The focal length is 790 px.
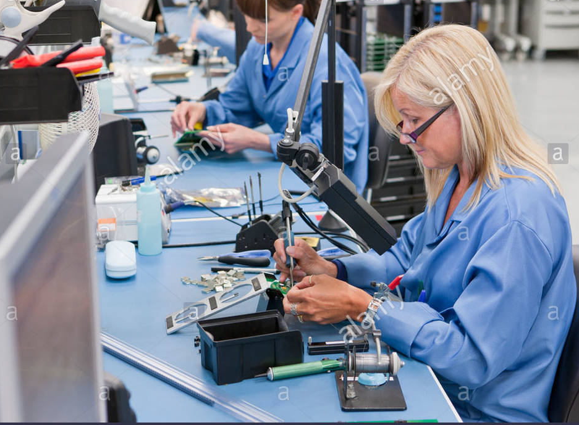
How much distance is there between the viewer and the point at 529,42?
715 centimetres

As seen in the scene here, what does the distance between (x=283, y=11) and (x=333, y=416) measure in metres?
1.59

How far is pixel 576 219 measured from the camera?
3.81 meters

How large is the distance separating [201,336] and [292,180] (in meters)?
1.05

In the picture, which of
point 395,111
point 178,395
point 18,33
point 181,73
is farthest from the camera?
point 181,73

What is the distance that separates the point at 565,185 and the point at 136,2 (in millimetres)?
2462

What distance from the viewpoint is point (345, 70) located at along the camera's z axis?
237cm

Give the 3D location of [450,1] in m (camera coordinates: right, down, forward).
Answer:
(0.68, -0.90, 3.34)

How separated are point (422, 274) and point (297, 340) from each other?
12.1 inches

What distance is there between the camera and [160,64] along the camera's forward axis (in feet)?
12.2

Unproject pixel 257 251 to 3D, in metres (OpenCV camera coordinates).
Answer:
(-0.07, 0.09, 1.78)

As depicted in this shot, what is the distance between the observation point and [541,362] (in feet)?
4.43

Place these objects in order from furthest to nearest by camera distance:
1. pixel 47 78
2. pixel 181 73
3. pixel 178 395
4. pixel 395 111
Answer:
pixel 181 73 → pixel 395 111 → pixel 178 395 → pixel 47 78

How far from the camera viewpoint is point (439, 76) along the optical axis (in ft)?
4.44

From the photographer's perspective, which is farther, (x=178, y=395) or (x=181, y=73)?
(x=181, y=73)

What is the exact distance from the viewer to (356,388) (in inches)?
49.7

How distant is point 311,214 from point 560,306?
0.83 metres

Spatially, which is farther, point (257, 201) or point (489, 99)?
point (257, 201)

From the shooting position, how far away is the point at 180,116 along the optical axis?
2630 millimetres

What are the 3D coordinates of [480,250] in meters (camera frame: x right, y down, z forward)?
(0.31, 0.06, 1.30)

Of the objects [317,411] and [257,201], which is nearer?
[317,411]

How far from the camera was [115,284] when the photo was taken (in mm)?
1647

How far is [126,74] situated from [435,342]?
90.8 inches
